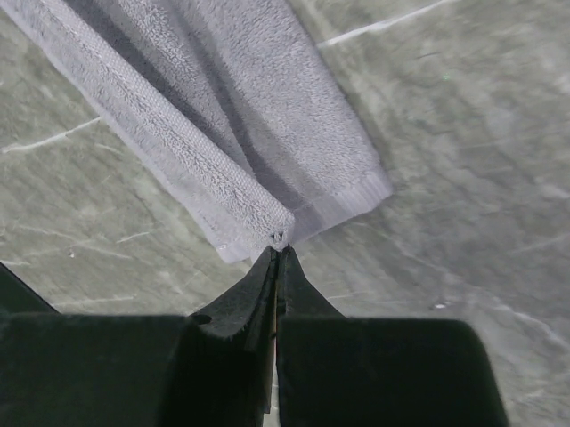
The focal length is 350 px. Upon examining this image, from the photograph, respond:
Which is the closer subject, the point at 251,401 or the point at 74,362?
the point at 74,362

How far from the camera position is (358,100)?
0.534 ft

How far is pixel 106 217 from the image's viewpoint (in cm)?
23.6

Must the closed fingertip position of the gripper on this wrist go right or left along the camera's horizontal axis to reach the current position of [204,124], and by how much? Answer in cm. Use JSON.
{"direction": "left", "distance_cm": 3.9}

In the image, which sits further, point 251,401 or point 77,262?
point 77,262

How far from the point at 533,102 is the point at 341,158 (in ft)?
0.276

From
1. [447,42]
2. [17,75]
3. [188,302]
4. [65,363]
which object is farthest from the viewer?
[188,302]

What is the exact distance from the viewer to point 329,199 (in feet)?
0.596

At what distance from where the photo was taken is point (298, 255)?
0.213 meters

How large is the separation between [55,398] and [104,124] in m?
0.205

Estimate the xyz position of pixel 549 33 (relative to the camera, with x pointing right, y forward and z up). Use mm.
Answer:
(100, 134, 69)

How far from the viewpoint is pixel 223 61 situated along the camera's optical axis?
0.535 feet

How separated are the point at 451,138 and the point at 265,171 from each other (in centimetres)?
9.1

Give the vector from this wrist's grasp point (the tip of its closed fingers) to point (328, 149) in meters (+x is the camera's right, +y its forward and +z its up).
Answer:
(0.023, 0.022, 0.049)

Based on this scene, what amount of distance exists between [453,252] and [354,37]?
0.120m

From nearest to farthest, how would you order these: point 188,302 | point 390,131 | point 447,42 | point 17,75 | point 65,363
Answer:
point 65,363 < point 447,42 < point 390,131 < point 17,75 < point 188,302

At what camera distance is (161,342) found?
0.032 meters

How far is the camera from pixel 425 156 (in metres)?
0.168

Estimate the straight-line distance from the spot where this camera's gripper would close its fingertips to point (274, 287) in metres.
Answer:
0.048

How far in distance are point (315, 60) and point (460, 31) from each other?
0.060m

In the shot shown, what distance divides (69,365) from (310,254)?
182mm

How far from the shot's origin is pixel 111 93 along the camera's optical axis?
0.595ft

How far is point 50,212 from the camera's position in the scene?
0.246 m

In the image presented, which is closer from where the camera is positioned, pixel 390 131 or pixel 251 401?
pixel 251 401

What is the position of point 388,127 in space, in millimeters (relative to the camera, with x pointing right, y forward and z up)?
(46, 165, 40)

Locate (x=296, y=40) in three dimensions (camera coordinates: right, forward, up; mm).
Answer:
(2, 154, 76)

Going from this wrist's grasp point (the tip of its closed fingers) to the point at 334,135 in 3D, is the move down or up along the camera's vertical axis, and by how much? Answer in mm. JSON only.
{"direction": "up", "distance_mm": 55}
